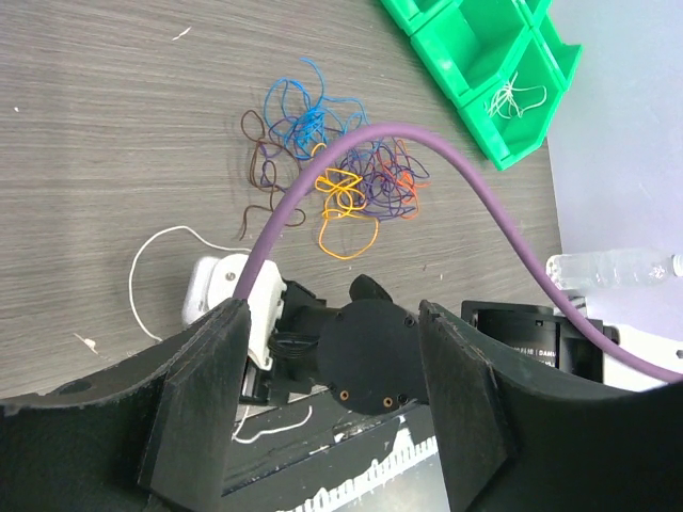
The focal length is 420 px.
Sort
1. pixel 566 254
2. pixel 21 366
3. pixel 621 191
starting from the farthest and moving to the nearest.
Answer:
pixel 566 254 → pixel 621 191 → pixel 21 366

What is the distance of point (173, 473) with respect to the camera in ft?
0.27

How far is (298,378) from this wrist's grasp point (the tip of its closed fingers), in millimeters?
162

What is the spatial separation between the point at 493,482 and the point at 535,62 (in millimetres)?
727

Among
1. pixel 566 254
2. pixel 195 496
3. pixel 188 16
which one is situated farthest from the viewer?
pixel 566 254

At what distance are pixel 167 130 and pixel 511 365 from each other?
0.38 m

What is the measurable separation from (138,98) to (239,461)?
1.129ft

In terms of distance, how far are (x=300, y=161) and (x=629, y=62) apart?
0.64 metres

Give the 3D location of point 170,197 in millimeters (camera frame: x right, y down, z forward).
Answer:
(-155, -54, 376)

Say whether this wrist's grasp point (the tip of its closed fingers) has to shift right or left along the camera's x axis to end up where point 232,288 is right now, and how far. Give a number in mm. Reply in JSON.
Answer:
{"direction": "left", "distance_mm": 59}

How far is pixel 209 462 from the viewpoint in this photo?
0.10 metres

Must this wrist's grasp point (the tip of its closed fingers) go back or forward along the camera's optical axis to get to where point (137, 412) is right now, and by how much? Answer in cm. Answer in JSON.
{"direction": "back", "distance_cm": 8.2}

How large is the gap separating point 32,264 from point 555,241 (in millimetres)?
789

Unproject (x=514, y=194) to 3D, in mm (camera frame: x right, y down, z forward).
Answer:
(293, -108, 709)

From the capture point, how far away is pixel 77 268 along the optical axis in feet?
1.08

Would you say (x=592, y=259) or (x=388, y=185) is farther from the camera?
(x=592, y=259)

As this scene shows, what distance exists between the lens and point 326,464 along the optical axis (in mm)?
445

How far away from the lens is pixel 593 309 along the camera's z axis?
821 millimetres

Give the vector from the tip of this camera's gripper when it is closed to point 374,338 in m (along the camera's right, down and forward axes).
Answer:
(0.019, 0.021, 0.056)

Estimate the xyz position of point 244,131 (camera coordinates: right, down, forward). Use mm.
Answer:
(-99, -128, 423)

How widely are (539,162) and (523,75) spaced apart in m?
0.17

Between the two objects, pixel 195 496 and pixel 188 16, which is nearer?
pixel 195 496

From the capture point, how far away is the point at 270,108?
443 mm

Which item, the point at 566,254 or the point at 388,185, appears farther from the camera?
the point at 566,254

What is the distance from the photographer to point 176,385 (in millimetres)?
83

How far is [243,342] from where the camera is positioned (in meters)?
0.14

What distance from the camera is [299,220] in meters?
0.46
